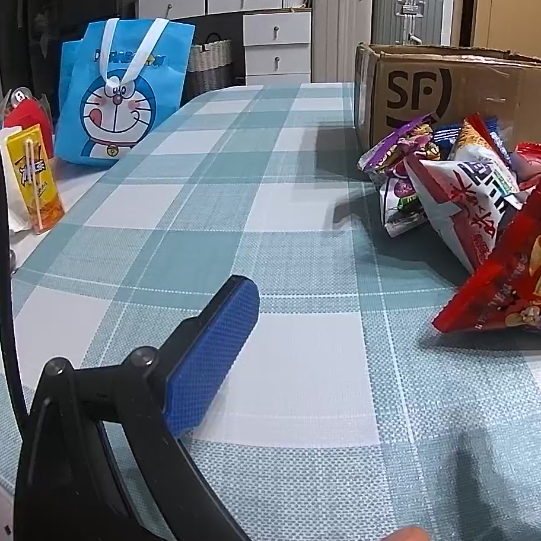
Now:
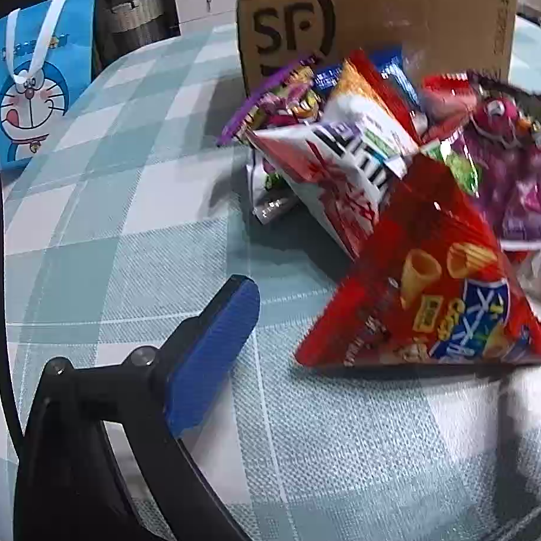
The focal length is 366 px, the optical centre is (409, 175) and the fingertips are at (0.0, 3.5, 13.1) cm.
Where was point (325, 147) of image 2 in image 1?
[466, 177]
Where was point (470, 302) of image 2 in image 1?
out of view
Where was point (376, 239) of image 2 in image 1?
[514, 229]
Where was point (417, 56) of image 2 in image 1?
[508, 127]
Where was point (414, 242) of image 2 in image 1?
out of view
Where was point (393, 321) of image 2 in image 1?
[521, 286]
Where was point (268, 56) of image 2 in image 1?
[394, 110]
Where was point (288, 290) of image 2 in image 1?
[414, 287]
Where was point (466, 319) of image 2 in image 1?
out of view
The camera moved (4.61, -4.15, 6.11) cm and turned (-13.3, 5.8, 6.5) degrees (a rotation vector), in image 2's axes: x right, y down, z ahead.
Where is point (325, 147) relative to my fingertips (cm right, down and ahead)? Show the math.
In image 1: (466, 177)
Lens distortion: small
Corrected for the turn = (466, 177) rotated by (13.3, -5.8, -6.5) degrees = (424, 87)
Disparity in x = 424 - 325 = 99 px
Pixels from centre = 424 - 409 = 15 px
Depth = (focal length * move right - pixels from centre * move ahead) / disparity = (366 * 4.61 - 15 * 6.11) / 99 = (1687.26 - 91.65) / 99 = 1595.61 / 99 = 16.1 cm
Right of the camera = (x - centre x) * depth / focal length = (325 - 409) * 16.1 / 366 = -3.7 cm
Down from the camera = (y - centre y) * depth / focal length = (147 - 175) * 16.1 / 366 = -1.2 cm
From the fingertips = (right, down, depth) - fingertips = (-3.7, -1.2, 16.1) - (0.0, 3.5, 13.1) = (-3.7, -4.7, 3.0) cm
Would closing now pinch that exact spot? no
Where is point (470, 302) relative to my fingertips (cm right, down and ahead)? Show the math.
In image 1: out of view, so can't triangulate
Estimated depth ~ 11.7 cm
Right of the camera ~ 2.0 cm
Down from the camera ~ 4.3 cm
From the fingertips = (right, down, depth) - fingertips = (2.0, 4.3, 11.7) - (0.0, 3.5, 13.1) = (2.0, 0.8, -1.4) cm
Would closing now pinch that exact spot? maybe
